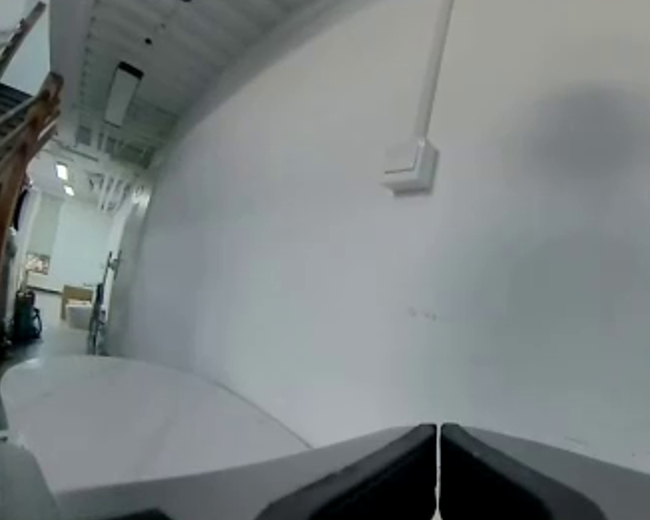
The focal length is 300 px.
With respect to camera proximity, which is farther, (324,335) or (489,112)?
(324,335)

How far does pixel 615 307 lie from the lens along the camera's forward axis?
24.1 cm

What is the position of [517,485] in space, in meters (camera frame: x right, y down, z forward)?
(0.043, 0.058, 0.053)

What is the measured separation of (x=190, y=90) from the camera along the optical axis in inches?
107.65

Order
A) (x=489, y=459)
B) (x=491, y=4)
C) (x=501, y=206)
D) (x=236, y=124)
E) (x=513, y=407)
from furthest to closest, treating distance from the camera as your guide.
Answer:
1. (x=236, y=124)
2. (x=491, y=4)
3. (x=501, y=206)
4. (x=513, y=407)
5. (x=489, y=459)

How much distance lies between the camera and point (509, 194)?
38.4 centimetres

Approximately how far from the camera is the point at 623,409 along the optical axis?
0.206m

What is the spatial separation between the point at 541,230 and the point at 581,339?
0.527 ft

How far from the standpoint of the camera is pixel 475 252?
0.408 m

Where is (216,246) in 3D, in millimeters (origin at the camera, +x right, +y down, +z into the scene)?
(-413, -54, 1205)

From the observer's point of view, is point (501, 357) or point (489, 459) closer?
point (489, 459)

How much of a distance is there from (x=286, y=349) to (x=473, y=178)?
0.551 meters

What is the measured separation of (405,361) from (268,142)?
35.70 inches

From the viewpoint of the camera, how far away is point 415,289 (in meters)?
0.477

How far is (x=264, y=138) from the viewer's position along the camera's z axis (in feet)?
3.685

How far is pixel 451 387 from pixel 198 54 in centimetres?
279.0

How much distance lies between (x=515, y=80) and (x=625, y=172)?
26.3cm

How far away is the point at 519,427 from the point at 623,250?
27.4 cm

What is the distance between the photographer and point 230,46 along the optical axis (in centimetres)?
204.2

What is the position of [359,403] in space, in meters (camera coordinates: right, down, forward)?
(0.051, 0.258, 0.516)

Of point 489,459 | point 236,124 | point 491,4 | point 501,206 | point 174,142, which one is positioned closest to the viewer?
point 489,459

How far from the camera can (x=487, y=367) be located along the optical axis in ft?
1.162

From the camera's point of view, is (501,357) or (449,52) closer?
(501,357)
